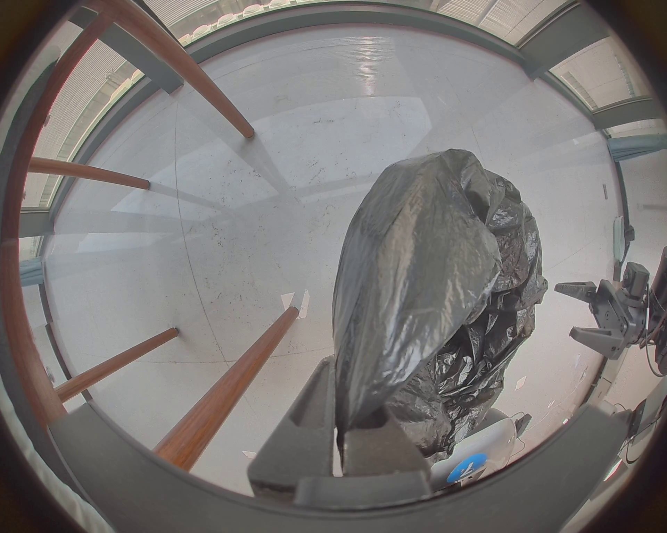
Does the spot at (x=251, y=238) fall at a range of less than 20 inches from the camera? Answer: yes
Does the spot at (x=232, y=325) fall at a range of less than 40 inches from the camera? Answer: yes
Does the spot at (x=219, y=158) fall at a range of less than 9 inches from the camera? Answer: no
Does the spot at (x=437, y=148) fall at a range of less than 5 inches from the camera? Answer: no
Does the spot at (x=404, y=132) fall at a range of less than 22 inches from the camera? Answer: yes
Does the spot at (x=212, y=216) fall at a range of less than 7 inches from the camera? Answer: no
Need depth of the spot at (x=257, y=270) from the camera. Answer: 14.3 inches
